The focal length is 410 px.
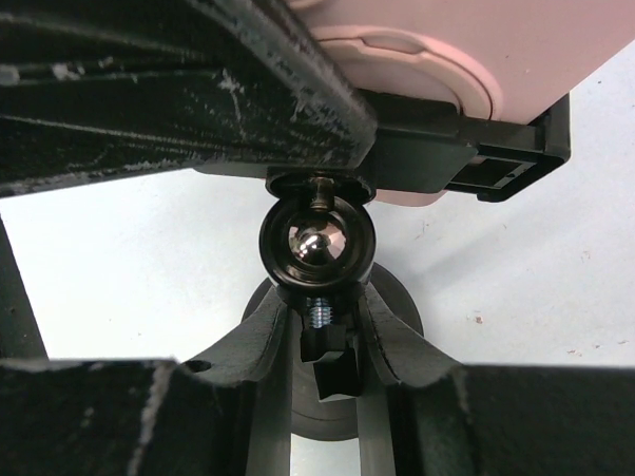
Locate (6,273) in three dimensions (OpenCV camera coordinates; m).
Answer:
(-0.219, 0.025, 0.294)

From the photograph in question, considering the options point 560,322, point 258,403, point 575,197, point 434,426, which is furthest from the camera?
point 575,197

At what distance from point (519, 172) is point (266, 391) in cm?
8.2

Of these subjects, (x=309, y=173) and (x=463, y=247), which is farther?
(x=463, y=247)

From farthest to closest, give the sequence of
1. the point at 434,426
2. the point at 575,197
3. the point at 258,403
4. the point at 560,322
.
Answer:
the point at 575,197, the point at 560,322, the point at 258,403, the point at 434,426

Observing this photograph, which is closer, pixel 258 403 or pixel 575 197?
pixel 258 403

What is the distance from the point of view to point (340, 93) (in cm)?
6.9

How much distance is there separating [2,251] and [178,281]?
13.6 centimetres

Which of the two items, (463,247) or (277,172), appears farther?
(463,247)

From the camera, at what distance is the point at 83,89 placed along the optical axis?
63 mm

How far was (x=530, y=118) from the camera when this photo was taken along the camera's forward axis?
0.091 m

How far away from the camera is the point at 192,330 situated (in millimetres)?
267

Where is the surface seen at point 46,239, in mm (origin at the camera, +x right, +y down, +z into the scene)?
(-193, 1, 297)

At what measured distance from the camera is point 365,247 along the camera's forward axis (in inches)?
3.94

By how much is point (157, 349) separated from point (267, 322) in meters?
0.192

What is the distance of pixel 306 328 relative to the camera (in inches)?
4.08

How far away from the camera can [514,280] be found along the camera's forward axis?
26.3 centimetres

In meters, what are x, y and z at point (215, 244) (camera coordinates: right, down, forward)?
(-0.070, 0.004, 0.286)

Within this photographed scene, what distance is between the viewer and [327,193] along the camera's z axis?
0.101m

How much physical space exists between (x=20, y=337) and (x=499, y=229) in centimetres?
32.8

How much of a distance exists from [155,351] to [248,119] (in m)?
0.232

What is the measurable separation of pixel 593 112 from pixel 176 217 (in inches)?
12.52

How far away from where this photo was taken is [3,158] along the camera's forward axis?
0.067 m
